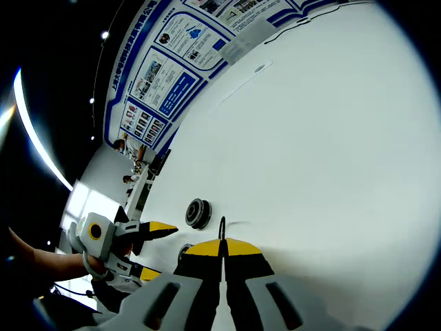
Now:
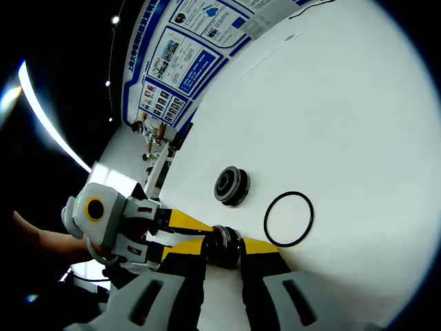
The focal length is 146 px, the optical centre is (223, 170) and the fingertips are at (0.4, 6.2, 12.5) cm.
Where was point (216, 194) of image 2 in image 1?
[186, 220]
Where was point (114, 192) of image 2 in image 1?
[107, 220]
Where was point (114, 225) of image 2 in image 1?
[108, 243]
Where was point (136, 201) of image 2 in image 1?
[122, 224]
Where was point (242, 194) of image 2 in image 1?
[205, 219]
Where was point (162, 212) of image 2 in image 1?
[144, 225]
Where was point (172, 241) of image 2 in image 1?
[150, 262]
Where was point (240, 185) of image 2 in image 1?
[203, 213]
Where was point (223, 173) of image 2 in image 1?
[191, 204]
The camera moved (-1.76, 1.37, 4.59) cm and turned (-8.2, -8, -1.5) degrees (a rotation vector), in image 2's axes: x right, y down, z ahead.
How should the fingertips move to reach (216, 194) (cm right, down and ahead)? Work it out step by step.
Match in image 1: (186, 220)
Lens distortion: small
With the camera's turn undone = (186, 220) rotated by (8.2, 8, 1.5) degrees = (207, 196)
Shift in x = 207 - 216 = -9 px, too small to triangulate
Depth by eye ≈ 16.5 cm
Right of the camera = (x - centre x) · depth / focal length = (216 - 223) · 16.5 / 146 = -0.8 cm
Down from the camera = (y - centre y) · depth / focal length = (194 - 170) · 16.5 / 146 = 2.7 cm
Offset = (right, down, depth) - fingertips = (-0.8, 2.7, 16.5) - (0.4, 6.2, 12.5) = (-1.2, -3.5, 4.0) cm
Between the fingers? no
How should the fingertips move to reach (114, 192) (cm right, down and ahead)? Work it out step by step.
Match in image 1: (107, 220)
Lens distortion: too large to triangulate
Depth by eye ≈ 14.5 cm
Right of the camera ≈ -13.8 cm
Down from the camera ≈ 2.8 cm
Offset = (right, down, depth) - fingertips = (-13.8, 2.8, 14.5) - (0.4, 6.2, 12.5) = (-14.2, -3.4, 2.0) cm
Between the fingers? no
